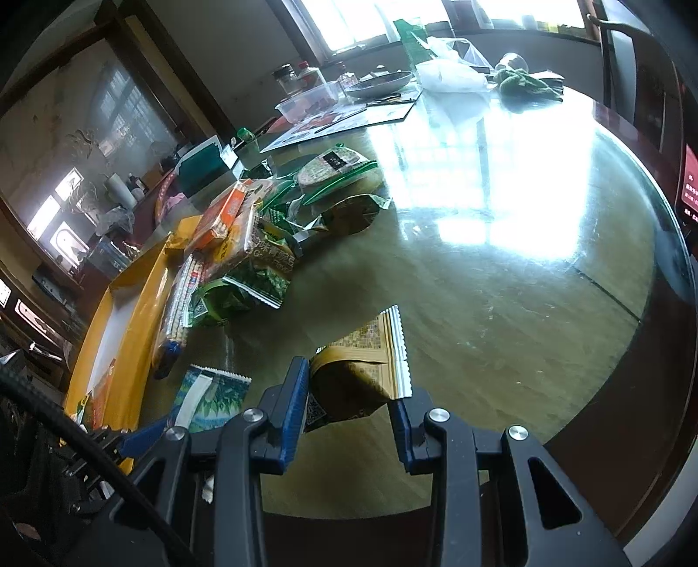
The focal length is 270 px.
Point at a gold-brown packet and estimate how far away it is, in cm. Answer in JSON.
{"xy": [362, 370], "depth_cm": 10.0}
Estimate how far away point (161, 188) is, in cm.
116.2
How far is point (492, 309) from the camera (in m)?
0.155
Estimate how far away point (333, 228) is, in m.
0.194
